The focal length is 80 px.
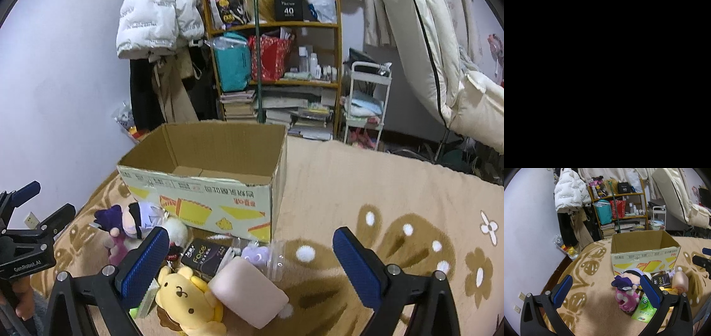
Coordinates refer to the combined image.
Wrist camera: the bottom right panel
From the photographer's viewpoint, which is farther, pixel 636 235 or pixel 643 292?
pixel 636 235

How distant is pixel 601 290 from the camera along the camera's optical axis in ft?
0.859

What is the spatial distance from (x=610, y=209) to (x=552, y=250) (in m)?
0.951

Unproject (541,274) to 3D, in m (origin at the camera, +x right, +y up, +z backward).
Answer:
(-0.816, -0.276, -0.733)

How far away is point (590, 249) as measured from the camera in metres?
0.527

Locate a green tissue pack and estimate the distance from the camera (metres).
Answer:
(643, 310), 0.142 metres

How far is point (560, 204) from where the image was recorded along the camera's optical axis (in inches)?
21.01

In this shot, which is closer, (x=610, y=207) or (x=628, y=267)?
(x=628, y=267)

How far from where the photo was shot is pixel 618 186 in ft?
2.439

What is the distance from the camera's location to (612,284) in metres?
0.176

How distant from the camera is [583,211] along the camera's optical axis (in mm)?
944

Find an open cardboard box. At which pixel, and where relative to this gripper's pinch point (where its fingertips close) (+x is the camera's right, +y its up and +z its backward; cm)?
(645,257), offset (11.2, 2.0, -8.1)

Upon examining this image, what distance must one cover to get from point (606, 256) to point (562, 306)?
31.8 centimetres

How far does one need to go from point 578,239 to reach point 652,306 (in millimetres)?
1103

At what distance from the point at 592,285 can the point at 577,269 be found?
0.142 meters

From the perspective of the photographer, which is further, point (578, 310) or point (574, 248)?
point (574, 248)

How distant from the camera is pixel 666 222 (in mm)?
1073

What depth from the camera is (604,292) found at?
0.829ft

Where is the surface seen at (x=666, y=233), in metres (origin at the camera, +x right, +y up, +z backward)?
(0.256, 0.083, -0.259)
